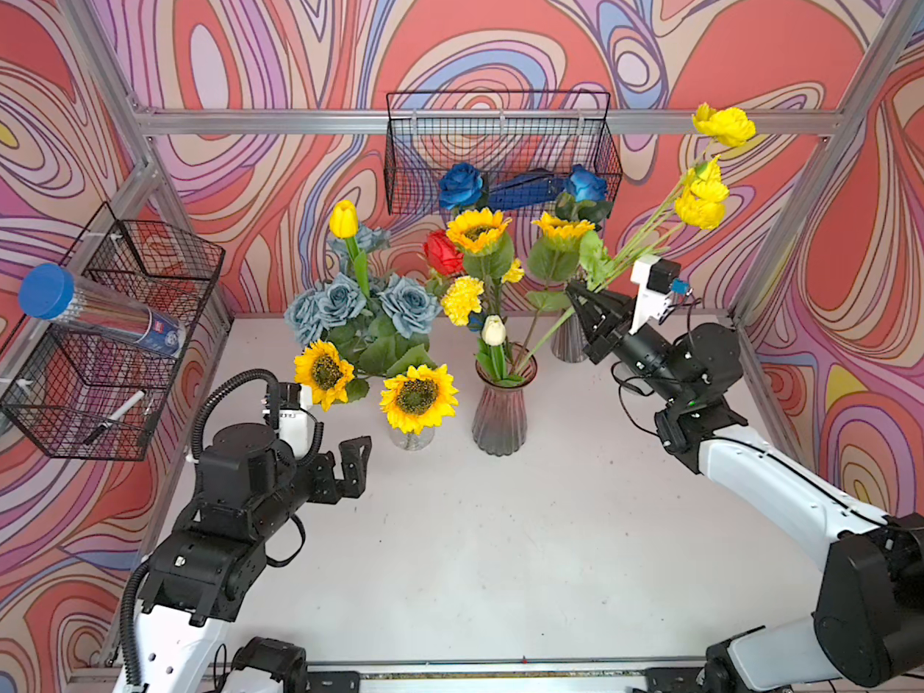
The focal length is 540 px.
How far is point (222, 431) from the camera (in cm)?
52.5
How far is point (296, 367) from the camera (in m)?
0.73
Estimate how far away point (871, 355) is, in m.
0.87
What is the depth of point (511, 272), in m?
0.78
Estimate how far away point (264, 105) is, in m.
0.91
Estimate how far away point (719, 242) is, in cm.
112.9
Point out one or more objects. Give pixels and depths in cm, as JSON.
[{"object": "blue capped pencil tube", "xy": [58, 294], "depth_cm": 62.4}, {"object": "blue object in basket", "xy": [536, 187], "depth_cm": 91.7}, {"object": "left blue rose", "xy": [460, 185], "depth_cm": 75.5}]
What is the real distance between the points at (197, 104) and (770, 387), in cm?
123.5
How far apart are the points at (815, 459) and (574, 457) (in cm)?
46.1
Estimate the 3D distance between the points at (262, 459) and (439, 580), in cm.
45.6
